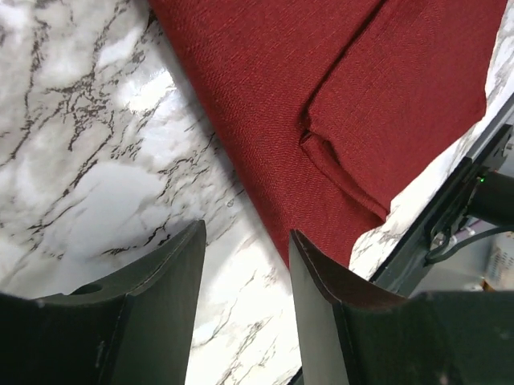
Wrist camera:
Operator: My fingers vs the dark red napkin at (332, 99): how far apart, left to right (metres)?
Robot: right by 0.046 m
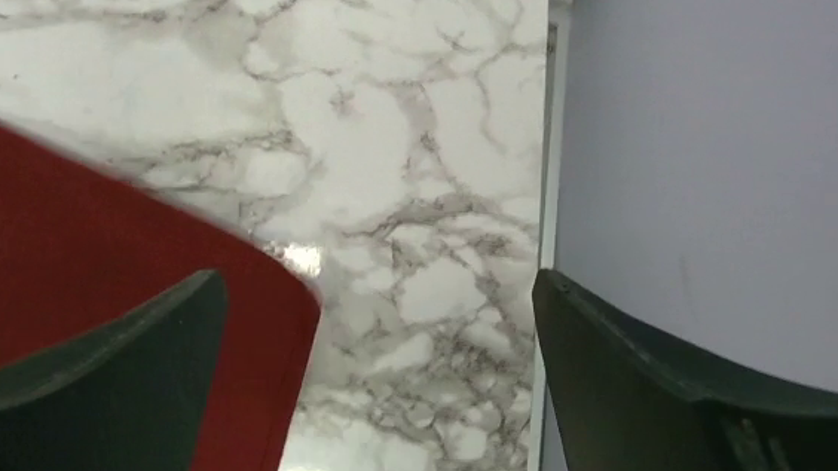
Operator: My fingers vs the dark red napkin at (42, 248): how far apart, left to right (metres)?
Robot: left by 0.175 m
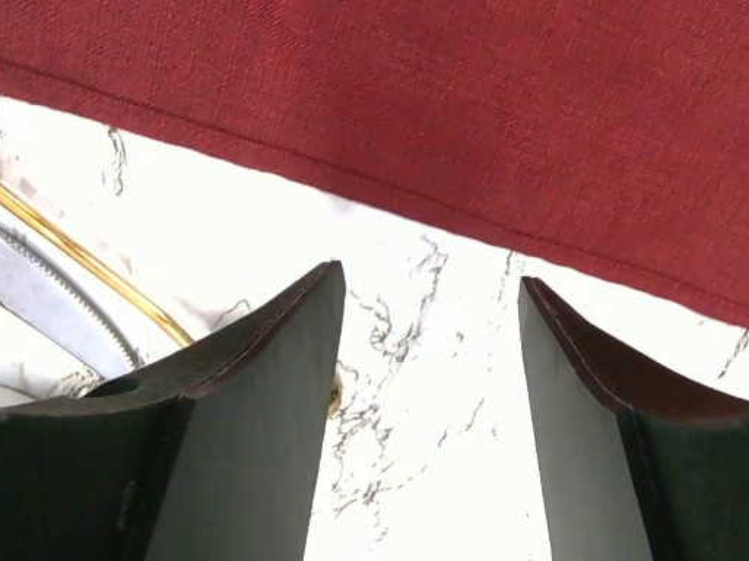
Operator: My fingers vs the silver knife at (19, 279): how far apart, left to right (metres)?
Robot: left by 0.131 m
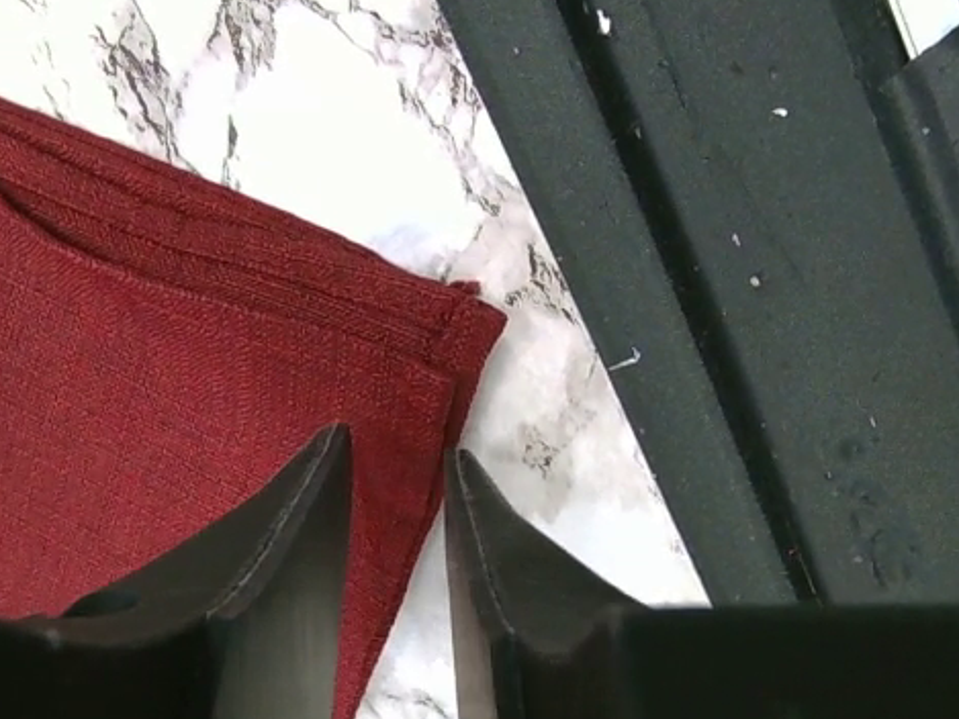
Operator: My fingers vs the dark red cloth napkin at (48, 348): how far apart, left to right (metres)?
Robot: left by 0.076 m
